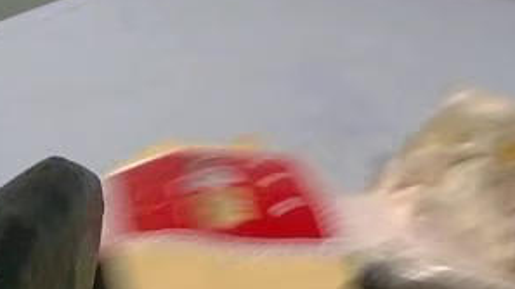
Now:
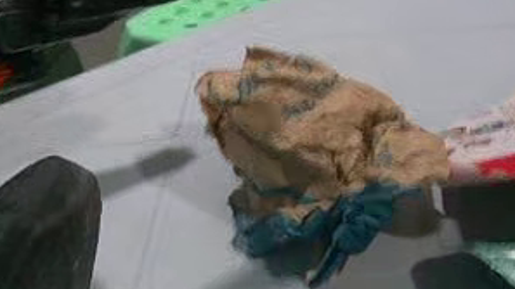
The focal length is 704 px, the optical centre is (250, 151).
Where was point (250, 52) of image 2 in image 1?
out of view
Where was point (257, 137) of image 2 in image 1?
out of view
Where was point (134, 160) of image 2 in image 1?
out of view
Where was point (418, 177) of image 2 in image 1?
out of view
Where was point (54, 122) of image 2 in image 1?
out of view
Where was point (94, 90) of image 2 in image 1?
out of view
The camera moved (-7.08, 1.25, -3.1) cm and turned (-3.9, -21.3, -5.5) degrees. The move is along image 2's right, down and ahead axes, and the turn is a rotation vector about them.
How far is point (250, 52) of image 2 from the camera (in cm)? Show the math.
Same point in image 1: out of view, so can't triangulate
Depth ≈ 29.3 cm
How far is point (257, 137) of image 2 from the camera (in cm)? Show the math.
Same point in image 1: out of view, so can't triangulate
Depth ≈ 25.9 cm
